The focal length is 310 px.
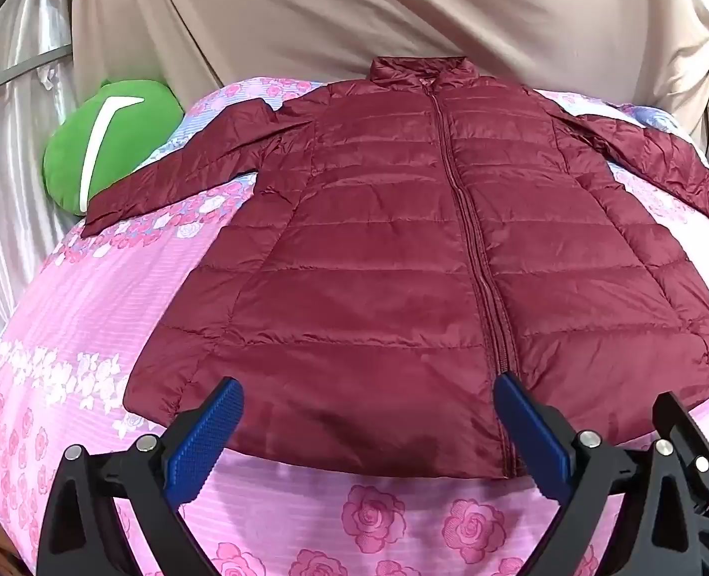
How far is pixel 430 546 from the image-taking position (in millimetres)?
110

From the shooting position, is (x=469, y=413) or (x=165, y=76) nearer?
(x=469, y=413)

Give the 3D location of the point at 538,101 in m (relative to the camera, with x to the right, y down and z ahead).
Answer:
(0.301, -0.312, 0.375)

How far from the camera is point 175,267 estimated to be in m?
0.282

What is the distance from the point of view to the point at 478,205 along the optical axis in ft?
0.857

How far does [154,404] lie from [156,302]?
0.122 meters

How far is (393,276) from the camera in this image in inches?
8.33

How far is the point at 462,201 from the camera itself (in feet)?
0.875

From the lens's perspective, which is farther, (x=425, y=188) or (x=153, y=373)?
(x=425, y=188)

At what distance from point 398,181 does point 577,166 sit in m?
0.243

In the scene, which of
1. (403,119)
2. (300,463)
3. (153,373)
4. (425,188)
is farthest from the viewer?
(403,119)

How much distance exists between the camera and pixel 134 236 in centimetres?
35.5

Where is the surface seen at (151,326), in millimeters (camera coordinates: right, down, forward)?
(-181, 34, 231)

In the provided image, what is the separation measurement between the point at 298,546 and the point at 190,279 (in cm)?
22.2

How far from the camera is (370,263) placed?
0.224 meters

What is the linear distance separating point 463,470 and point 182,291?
24.5 centimetres

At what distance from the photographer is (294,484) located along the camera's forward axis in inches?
5.67
